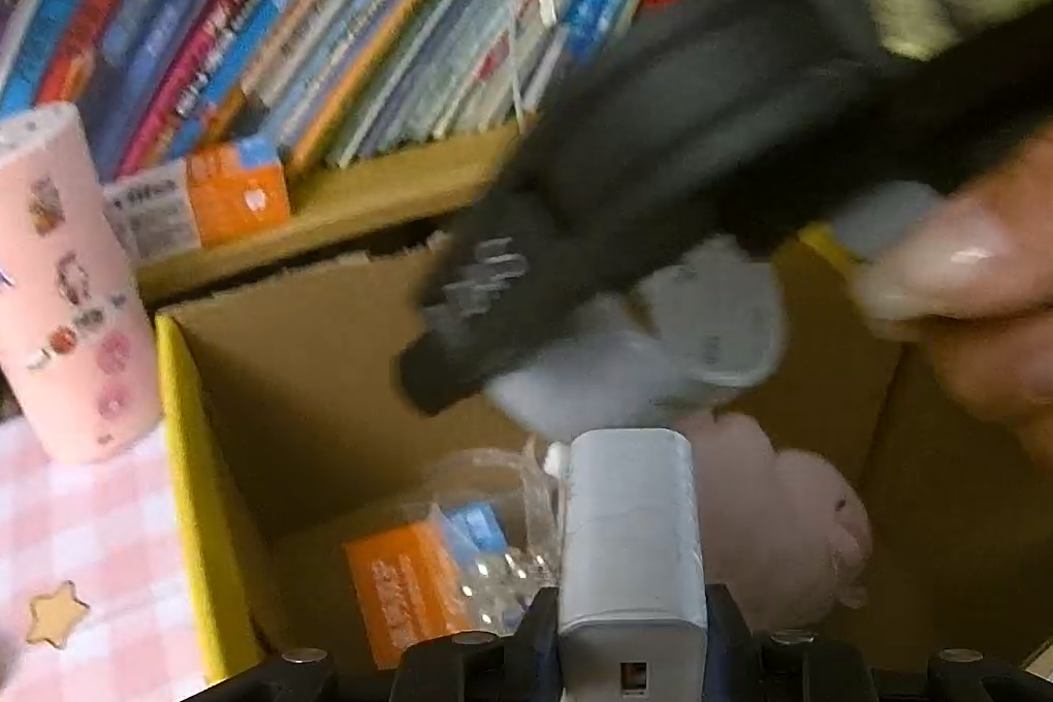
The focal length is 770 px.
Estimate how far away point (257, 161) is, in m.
0.39
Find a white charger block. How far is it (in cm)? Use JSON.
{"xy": [634, 573], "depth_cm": 12.5}
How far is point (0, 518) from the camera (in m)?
0.29
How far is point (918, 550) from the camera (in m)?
0.29
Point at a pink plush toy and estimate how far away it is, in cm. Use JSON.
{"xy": [783, 522], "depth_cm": 24.5}
